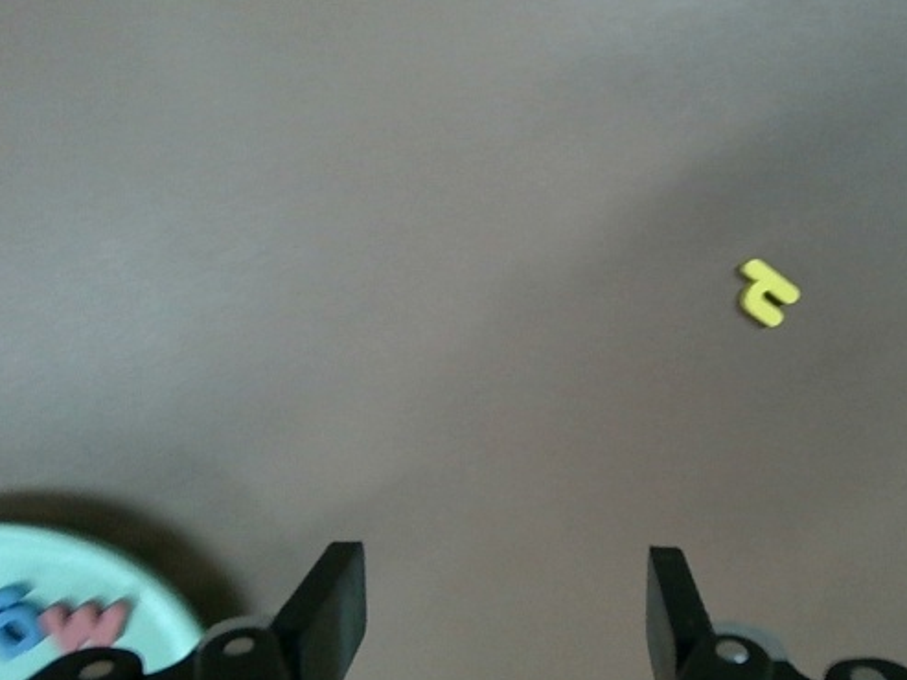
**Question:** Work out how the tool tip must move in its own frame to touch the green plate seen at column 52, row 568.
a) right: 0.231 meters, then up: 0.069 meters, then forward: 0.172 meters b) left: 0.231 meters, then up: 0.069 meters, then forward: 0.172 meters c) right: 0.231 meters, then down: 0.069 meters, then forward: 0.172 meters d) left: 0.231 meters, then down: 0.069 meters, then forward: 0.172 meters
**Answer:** d

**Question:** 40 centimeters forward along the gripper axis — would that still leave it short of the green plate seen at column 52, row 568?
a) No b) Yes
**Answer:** a

